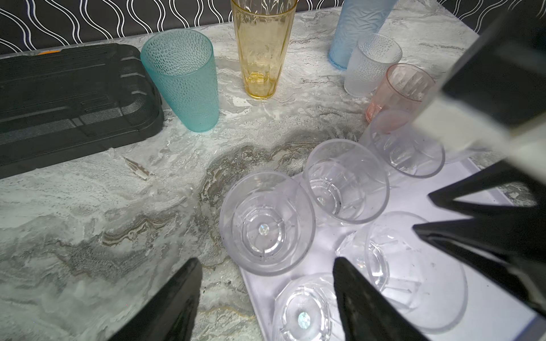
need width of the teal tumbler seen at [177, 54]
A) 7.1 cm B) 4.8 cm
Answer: A) 7.1 cm
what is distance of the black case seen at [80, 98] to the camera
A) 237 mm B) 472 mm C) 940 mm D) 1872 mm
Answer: A) 237 mm
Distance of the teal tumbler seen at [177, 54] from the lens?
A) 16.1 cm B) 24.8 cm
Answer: B) 24.8 cm
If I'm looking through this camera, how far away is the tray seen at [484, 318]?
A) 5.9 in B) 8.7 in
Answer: B) 8.7 in
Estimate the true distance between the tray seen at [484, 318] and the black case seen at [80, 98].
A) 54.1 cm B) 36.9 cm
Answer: A) 54.1 cm
